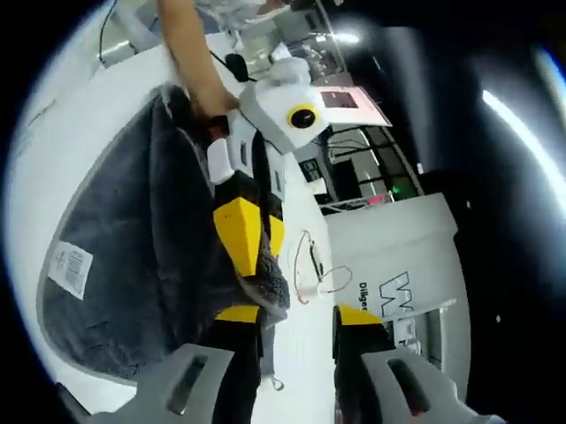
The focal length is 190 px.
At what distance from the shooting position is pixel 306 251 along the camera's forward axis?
2.093 feet

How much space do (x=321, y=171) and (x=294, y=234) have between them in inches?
82.29

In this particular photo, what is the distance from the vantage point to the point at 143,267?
4.82 inches

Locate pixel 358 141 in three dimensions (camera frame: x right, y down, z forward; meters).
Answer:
(1.657, -2.023, 4.308)

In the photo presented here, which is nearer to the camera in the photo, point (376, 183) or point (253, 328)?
point (253, 328)

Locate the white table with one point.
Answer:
(62,115)

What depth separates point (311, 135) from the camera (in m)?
0.168

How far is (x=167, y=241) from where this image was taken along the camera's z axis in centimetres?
15.1

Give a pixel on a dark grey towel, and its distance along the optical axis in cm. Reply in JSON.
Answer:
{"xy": [133, 221], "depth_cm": 12.0}

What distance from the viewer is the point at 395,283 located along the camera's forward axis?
2246 mm

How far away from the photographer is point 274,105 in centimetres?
13.1

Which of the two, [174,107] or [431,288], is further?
[431,288]

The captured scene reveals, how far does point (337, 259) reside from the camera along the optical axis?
8.665ft

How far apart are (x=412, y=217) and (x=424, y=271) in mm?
831

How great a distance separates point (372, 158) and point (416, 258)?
102.81 inches

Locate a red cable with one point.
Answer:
(297,266)

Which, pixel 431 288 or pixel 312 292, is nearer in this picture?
pixel 312 292

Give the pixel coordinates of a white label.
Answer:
(71, 268)

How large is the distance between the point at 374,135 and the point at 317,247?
4586 millimetres

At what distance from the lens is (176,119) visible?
163 mm

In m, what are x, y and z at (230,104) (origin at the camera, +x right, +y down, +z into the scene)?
(-0.059, -0.108, 0.143)
